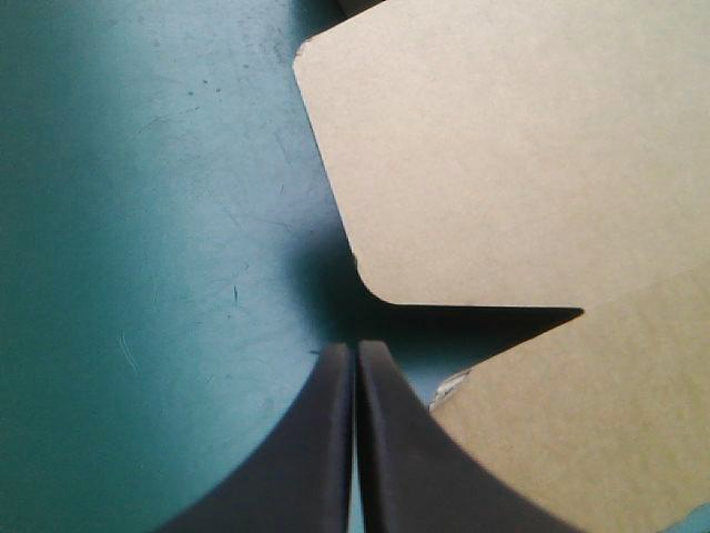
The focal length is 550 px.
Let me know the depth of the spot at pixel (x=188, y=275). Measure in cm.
27.7 cm.
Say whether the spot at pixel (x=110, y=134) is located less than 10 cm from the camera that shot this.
No.
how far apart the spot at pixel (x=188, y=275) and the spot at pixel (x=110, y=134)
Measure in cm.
10.2 cm.
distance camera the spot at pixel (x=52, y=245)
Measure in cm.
27.2 cm.
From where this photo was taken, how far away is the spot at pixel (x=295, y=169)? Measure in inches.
12.8 in.
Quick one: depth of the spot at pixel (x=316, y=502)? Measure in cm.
6.3 cm.
